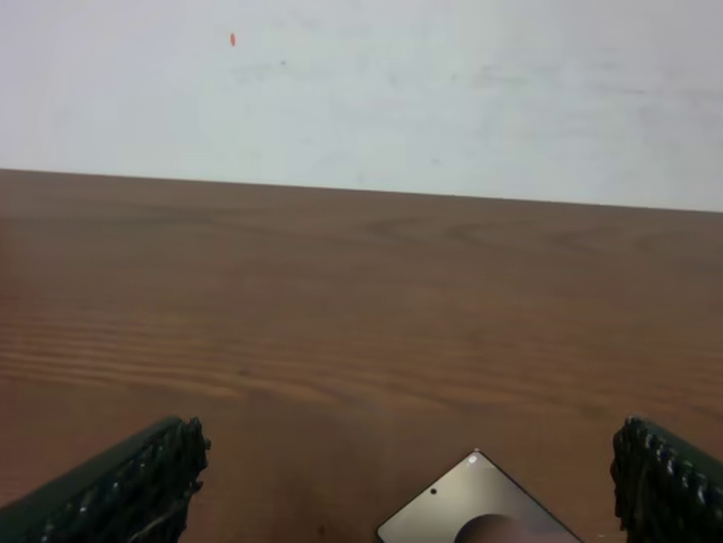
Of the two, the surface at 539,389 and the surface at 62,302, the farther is the surface at 62,302.
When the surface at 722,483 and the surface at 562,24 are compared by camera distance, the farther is the surface at 562,24.
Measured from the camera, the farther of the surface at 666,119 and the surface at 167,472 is the surface at 666,119.
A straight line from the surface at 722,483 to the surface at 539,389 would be 27.9cm long.
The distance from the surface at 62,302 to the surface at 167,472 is 38.6cm.
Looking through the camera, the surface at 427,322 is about 39.3cm away.
